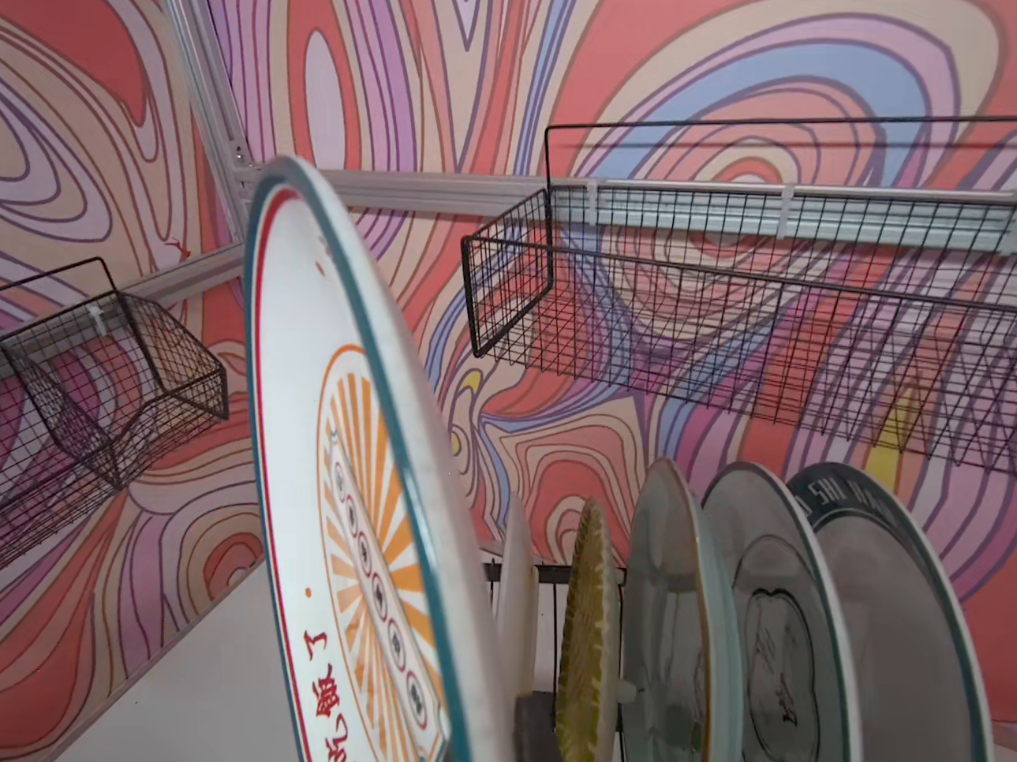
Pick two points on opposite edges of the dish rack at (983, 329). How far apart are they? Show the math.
True size ≈ 25.2 cm
Edges: (850, 118), (851, 440)
Size in pixels = √((851 − 850)² + (440 − 118)²) = 322 px
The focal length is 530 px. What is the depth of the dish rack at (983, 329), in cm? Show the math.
Depth = focal length × true size / size in pixels = 530 × 25.2 / 322 = 41.5 cm
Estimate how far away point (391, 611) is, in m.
0.15
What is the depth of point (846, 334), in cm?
45.1
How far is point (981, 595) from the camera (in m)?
0.49
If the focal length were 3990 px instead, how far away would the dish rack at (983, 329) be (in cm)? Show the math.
Depth = focal length × true size / size in pixels = 3990 × 25.2 / 322 = 312.3 cm
